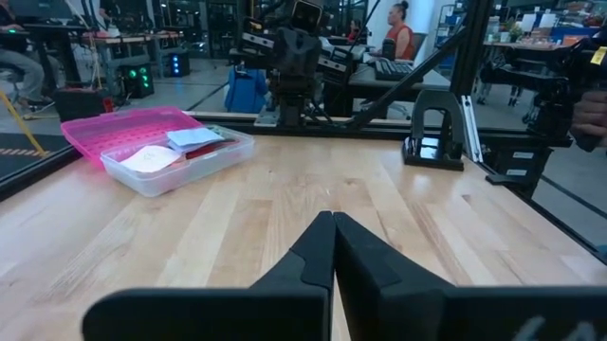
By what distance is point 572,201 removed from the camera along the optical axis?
210.8 centimetres

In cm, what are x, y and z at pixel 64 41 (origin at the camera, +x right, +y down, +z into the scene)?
(-268.7, -147.7, 338.6)

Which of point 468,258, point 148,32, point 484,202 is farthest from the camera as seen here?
point 148,32

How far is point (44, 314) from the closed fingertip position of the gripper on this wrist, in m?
0.28

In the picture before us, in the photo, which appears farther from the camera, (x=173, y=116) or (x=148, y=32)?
(x=148, y=32)

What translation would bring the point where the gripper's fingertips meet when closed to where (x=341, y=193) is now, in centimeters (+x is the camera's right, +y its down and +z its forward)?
(4.3, 1.1, 34.4)

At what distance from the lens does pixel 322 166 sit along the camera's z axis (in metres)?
0.54

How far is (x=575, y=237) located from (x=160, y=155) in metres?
0.58

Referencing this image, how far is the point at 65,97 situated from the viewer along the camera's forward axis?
3.13 meters

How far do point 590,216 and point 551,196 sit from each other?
0.26m

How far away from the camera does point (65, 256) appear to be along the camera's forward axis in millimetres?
307

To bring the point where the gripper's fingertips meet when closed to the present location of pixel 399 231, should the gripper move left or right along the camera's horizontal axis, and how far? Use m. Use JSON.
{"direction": "right", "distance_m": 0.104}

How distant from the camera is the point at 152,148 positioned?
1.626ft

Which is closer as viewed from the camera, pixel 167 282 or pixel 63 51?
pixel 167 282

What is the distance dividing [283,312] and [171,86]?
5094 millimetres

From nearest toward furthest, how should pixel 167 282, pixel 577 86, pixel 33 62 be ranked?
pixel 167 282, pixel 577 86, pixel 33 62

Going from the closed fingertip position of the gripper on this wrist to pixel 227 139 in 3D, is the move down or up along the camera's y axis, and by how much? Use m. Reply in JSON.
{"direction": "up", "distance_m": 0.080}

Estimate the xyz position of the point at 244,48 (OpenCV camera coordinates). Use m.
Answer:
(-0.097, -0.196, 0.482)

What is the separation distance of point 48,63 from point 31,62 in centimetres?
17.4

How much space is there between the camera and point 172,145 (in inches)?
19.53

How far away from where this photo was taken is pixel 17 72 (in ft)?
11.05

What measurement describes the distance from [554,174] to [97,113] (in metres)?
4.35

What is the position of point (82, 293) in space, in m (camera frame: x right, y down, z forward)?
(-0.196, 0.105, 0.266)

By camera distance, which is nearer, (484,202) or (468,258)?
(468,258)

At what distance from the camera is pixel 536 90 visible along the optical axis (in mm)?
690

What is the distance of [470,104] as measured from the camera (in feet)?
2.12

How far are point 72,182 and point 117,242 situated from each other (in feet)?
0.63
